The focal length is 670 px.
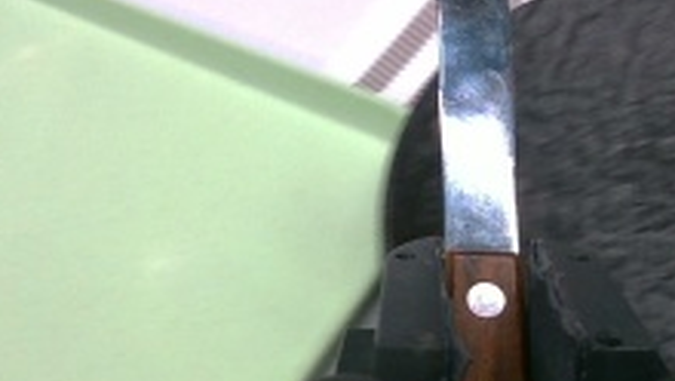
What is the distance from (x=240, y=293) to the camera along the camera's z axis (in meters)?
0.202

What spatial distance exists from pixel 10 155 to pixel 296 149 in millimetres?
104

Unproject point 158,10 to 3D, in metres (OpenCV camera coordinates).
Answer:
(-0.067, -0.068, 0.274)

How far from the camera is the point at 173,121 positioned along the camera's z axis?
0.251 meters

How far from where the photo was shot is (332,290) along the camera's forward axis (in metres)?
0.195

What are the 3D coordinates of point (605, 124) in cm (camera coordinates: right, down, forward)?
(8.6, -2.1, 20.6)

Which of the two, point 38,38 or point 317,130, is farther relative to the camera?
point 38,38

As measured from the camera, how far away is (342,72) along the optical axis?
258 mm

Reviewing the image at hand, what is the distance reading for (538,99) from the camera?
0.211 m

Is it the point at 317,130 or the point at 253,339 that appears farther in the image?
the point at 317,130

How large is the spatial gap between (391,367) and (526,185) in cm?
13.1

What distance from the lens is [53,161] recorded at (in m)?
0.250

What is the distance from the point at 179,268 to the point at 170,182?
1.38 inches

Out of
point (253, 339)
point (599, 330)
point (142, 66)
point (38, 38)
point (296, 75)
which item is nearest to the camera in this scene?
point (599, 330)

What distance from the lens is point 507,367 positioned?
0.085 metres

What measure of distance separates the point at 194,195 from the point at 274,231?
33 mm

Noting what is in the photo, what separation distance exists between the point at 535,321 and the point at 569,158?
0.125m

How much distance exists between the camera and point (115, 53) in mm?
281

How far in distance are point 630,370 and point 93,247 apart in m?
0.189

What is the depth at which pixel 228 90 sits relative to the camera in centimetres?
25.5

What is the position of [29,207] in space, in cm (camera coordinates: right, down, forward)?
(-10.1, 0.7, 23.9)

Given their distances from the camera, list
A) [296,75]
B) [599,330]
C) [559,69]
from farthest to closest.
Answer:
[296,75] > [559,69] > [599,330]

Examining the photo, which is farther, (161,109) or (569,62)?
(161,109)
